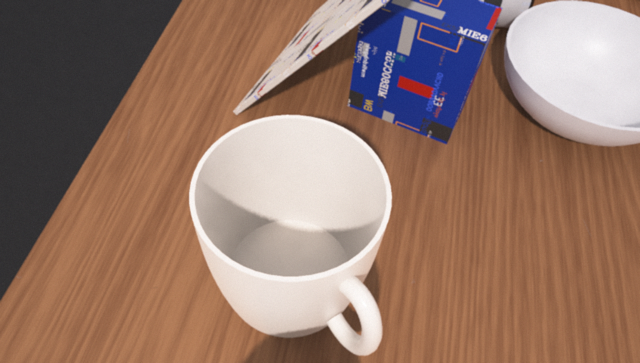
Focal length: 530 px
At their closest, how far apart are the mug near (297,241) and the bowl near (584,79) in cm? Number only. 16
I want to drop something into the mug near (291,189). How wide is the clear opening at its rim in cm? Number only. 9
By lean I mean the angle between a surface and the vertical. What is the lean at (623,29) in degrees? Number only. 18
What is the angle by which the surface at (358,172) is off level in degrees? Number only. 88
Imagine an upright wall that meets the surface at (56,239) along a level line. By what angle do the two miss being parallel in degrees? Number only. 90
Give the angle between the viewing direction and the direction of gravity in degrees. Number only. 36
